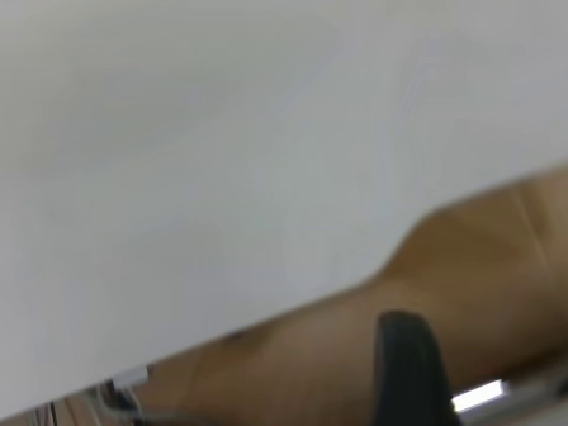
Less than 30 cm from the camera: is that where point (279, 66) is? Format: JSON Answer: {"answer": false}
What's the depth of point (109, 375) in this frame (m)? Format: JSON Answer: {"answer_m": 0.433}
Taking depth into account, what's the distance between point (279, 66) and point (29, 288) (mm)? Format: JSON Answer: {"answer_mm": 192}
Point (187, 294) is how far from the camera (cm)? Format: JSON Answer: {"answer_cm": 44.0}
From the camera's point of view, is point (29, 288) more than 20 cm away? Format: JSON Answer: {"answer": true}
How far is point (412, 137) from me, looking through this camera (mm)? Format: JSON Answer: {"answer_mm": 457}
